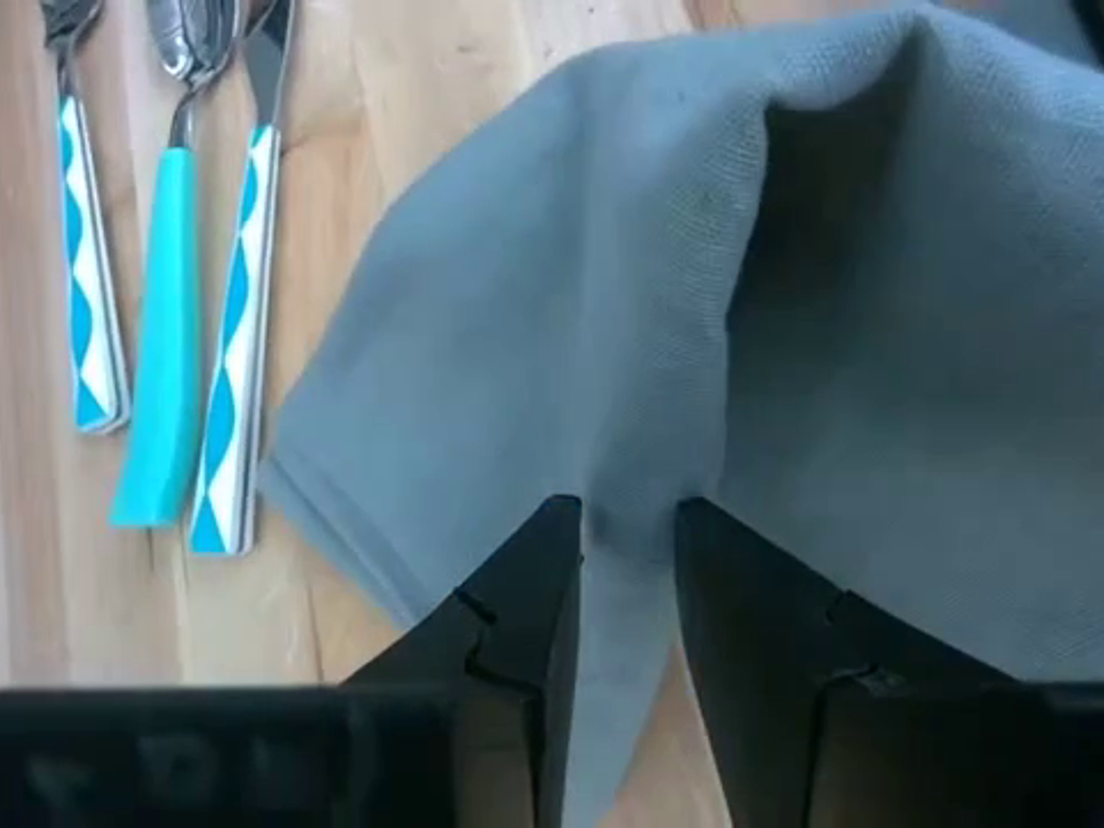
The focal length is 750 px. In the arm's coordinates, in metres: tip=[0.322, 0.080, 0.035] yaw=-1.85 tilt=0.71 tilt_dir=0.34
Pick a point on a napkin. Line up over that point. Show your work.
Napkin: at (629, 470)
Going straight down, the gripper lands at: (660, 542)
Gap right in the image ≈ -0.004 m
Gap up in the image ≈ 0.010 m
Image right, in the arm's axes = (cos(yaw), sin(yaw)) = (cos(-1.85), sin(-1.85)) = (-0.276, -0.961)
Image up, in the arm's axes = (-sin(yaw), cos(yaw)) = (0.961, -0.276)
Move = gap right × image right + gap up × image up = -0.004 × (-0.276, -0.961) + 0.010 × (0.961, -0.276) = (0.011, 0.001) m
Target = tip + move = (0.322, 0.080) + (0.011, 0.001) = (0.333, 0.081) m
Distance to move = √(0.011² + 0.001²) = 0.011 m
Lined up to begin with (within 0.02 m)? 0.011 < 0.02, so yes
